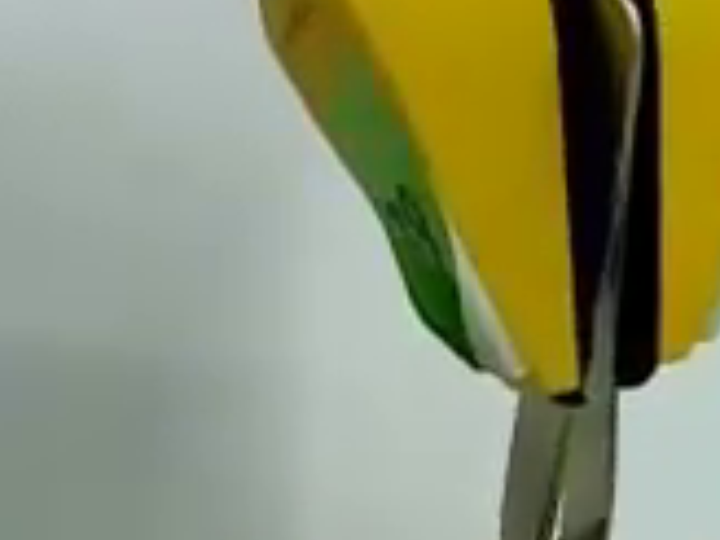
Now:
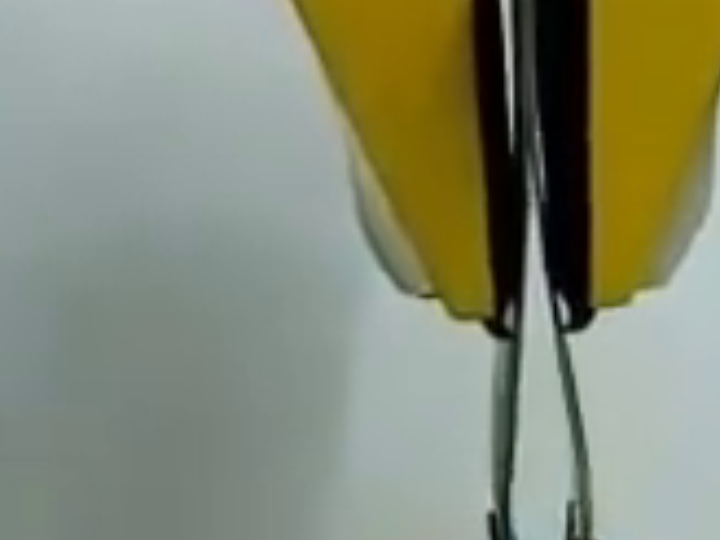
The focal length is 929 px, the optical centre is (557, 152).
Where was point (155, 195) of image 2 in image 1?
[143, 225]
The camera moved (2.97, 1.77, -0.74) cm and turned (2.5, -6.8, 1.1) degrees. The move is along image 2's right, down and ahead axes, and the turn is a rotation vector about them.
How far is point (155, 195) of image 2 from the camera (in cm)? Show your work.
In image 1: (143, 225)
Lens distortion: too large to triangulate
Depth by eye ≈ 22.5 cm
